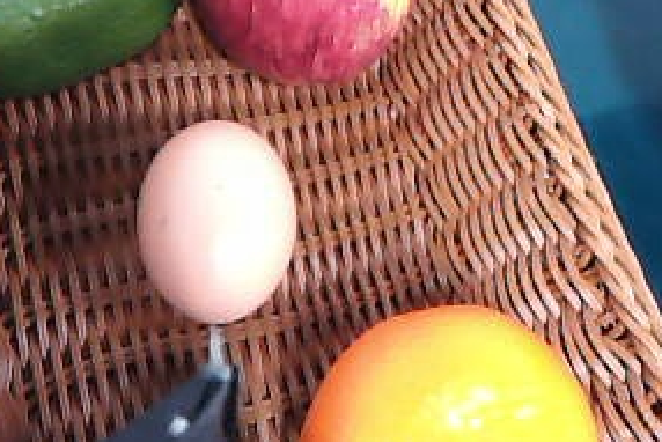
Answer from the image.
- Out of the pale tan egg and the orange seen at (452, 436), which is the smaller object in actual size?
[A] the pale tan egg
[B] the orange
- A
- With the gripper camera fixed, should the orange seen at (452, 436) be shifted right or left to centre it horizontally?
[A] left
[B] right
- A
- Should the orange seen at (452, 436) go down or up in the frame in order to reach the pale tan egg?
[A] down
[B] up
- B
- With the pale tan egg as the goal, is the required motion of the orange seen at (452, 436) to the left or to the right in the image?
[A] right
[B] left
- B
